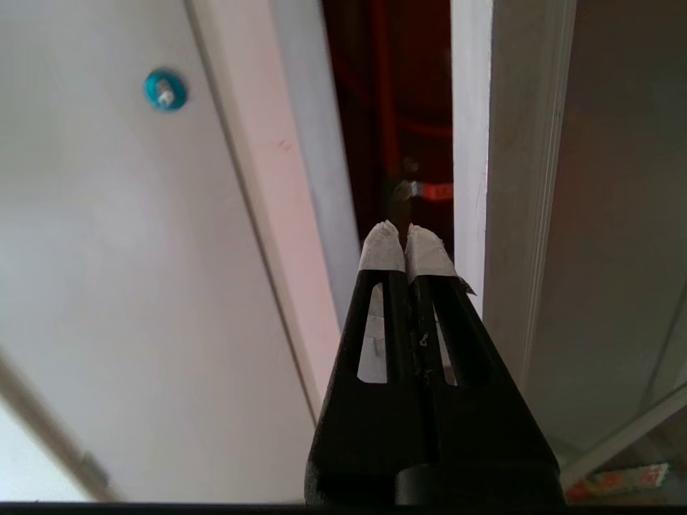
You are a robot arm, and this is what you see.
How far off is point x=148, y=309 from whoever took this picture? (Unit: cm) Roughly is fine.
=> 75
How far off is point x=131, y=169 from whoever took this picture? (Unit: cm) Roughly is fine.
=> 62
How far is point x=195, y=288 from me, looking through this camera? (Unit: cm) Roughly is fine.
=> 73
Which is nearer in depth, point x=79, y=146 or point x=59, y=280?
=> point x=79, y=146
From point x=59, y=280, how far is point x=79, y=146? (Unit: cm) Roughly is fine.
=> 23
What's the distance to point x=229, y=362 from the camera position? (Unit: cm) Roughly is fine.
=> 83
Tell me the distance between point x=148, y=309 and point x=229, y=362. (Unit: cm) Roughly is fine.
=> 17
